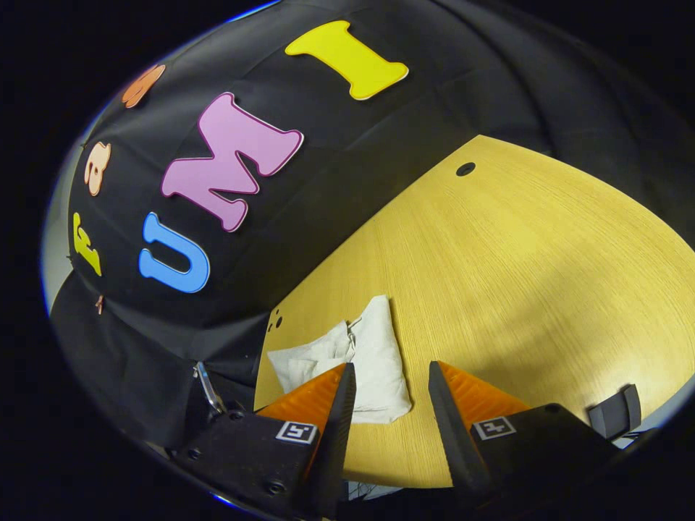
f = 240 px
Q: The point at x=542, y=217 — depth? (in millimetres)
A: ~213 millimeters
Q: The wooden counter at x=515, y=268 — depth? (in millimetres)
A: ~220 millimeters
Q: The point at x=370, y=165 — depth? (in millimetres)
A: ~532 millimeters
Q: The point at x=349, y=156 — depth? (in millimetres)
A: ~509 millimeters
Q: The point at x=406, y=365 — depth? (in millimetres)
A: ~278 millimeters
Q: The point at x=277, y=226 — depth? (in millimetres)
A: ~635 millimeters
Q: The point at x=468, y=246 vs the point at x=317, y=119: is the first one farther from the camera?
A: no
